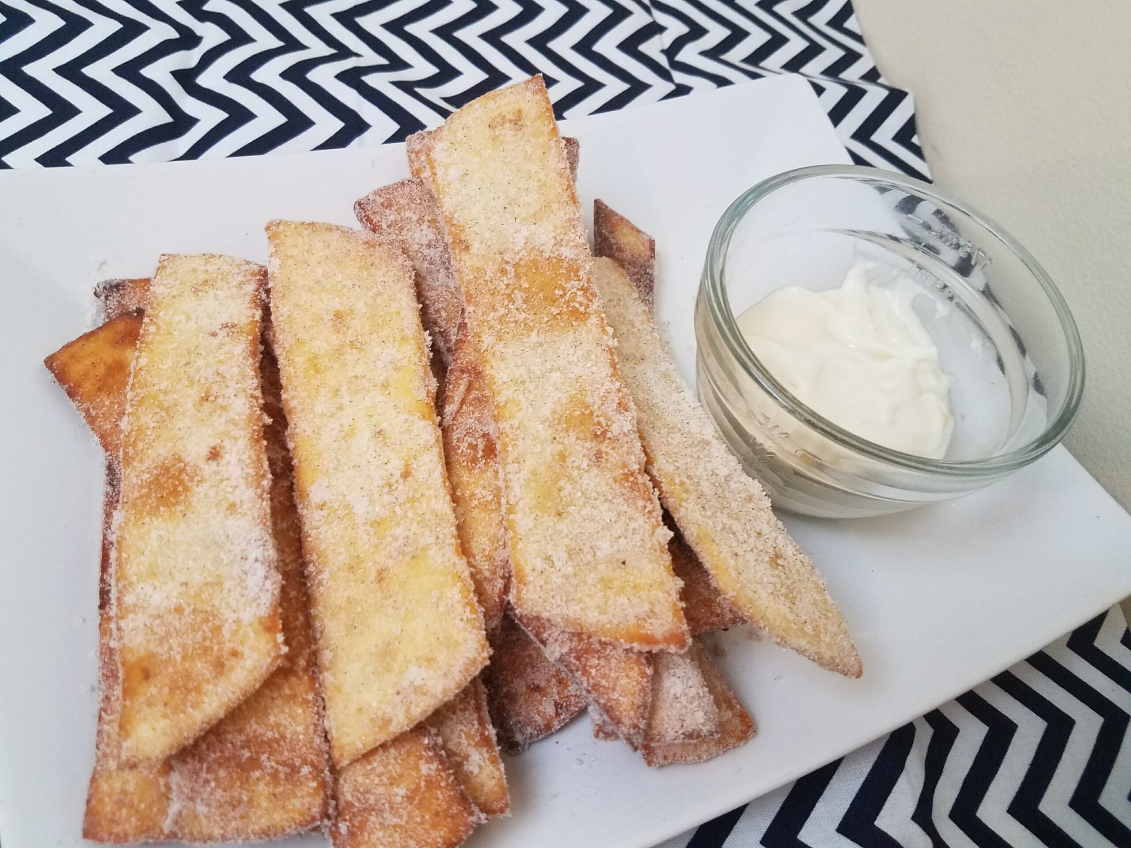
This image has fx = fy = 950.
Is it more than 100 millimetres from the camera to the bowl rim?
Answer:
yes
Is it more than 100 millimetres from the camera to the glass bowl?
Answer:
yes
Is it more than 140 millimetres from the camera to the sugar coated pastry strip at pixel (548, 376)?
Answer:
yes
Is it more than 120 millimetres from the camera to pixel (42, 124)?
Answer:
yes
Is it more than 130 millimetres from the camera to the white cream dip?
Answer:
yes
